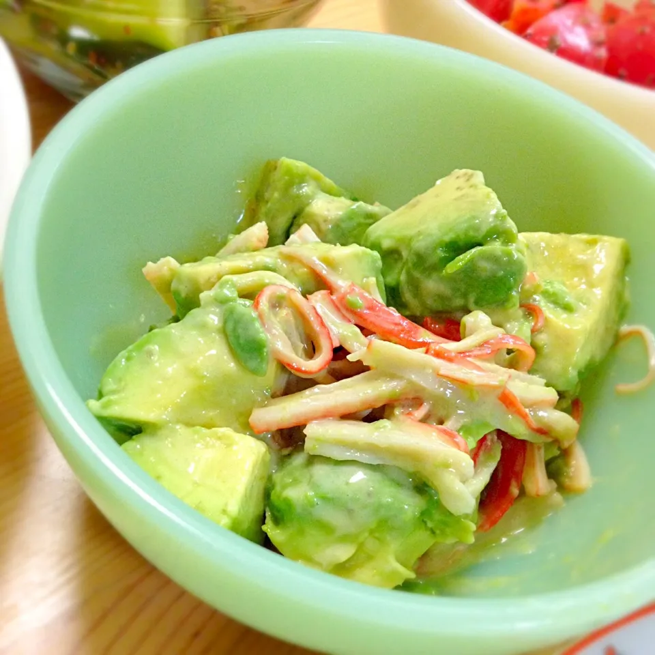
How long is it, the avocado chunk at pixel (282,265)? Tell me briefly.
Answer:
3.7 centimeters, roughly.
